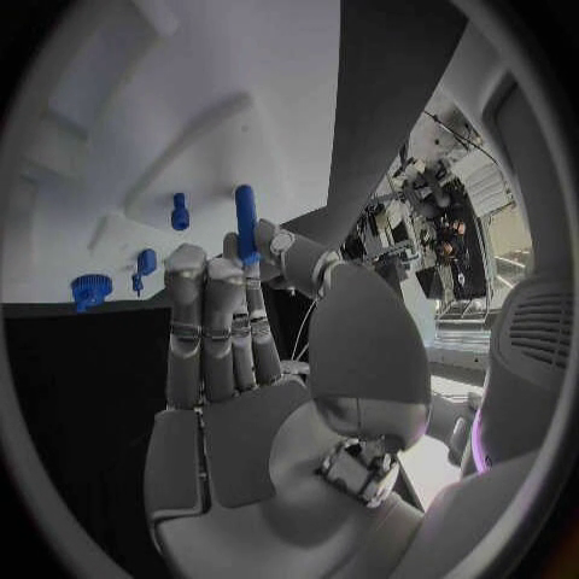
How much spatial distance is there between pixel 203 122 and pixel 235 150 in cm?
2.7

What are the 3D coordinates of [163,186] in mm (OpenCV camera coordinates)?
(-81, -54, 82)

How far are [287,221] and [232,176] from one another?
0.129 m

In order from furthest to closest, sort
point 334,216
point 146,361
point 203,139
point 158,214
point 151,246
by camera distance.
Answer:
point 146,361
point 334,216
point 151,246
point 158,214
point 203,139

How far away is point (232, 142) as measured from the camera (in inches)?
3.14

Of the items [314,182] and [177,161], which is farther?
[314,182]

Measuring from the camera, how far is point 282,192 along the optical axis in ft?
0.499

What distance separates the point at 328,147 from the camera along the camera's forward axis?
0.112 metres

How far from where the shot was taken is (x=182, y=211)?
0.304ft

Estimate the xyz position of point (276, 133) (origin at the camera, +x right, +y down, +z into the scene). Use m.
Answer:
(-0.005, -0.081, 0.087)

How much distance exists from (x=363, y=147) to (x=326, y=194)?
6.7 cm

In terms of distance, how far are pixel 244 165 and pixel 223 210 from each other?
0.051 meters

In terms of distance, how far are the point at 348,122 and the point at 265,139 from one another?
2.64 inches

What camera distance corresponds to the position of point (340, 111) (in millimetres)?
86

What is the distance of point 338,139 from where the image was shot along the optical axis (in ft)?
0.366

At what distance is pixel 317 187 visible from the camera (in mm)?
165

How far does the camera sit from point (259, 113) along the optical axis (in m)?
0.071

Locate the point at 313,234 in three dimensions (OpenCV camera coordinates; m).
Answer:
(0.057, -0.088, 0.321)

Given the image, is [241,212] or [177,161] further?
[241,212]

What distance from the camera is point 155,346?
401 millimetres

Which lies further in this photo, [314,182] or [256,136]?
[314,182]

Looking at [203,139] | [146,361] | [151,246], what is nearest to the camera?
[203,139]

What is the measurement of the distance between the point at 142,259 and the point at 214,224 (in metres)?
0.083
